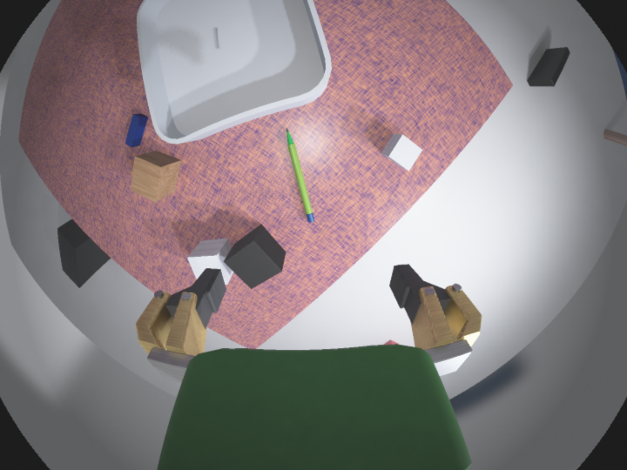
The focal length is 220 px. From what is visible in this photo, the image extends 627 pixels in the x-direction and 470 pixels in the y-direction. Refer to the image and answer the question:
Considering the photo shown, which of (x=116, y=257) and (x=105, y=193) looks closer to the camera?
(x=105, y=193)

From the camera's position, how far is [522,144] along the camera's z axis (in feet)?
2.822

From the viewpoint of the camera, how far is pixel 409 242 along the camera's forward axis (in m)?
1.179

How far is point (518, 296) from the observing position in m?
1.478

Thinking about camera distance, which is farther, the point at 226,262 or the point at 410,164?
the point at 226,262

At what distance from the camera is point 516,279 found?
1.368m

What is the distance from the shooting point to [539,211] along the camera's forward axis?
3.483 ft

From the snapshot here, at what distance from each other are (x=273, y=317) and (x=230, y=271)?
0.150m

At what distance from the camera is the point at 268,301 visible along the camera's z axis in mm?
399

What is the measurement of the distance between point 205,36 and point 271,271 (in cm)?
35.8

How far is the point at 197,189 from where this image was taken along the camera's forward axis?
11.74 inches

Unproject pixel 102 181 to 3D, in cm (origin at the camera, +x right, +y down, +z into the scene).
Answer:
(-41.5, -10.5, 28.0)

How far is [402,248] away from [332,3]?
1.199 meters

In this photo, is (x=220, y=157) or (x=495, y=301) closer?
(x=220, y=157)

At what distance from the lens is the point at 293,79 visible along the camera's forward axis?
23.0 cm

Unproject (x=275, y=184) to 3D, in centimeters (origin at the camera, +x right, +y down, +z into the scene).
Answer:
(-5.3, -7.0, 29.8)

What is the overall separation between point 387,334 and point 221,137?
1.753 metres
